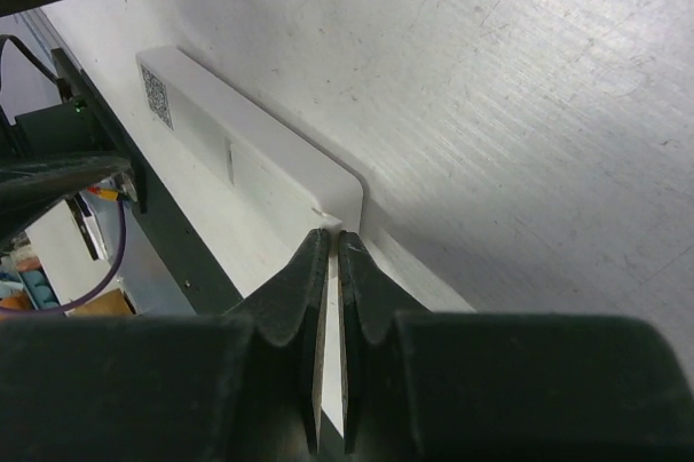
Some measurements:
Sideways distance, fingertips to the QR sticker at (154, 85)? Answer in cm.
left by 8.7cm
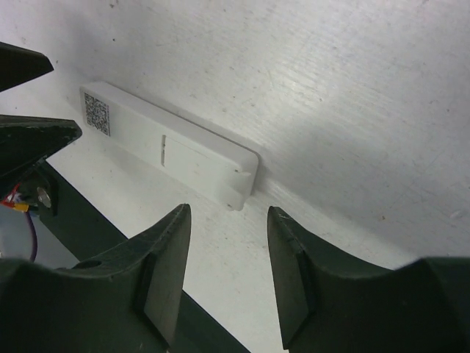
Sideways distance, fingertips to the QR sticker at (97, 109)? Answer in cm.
left by 9.8cm
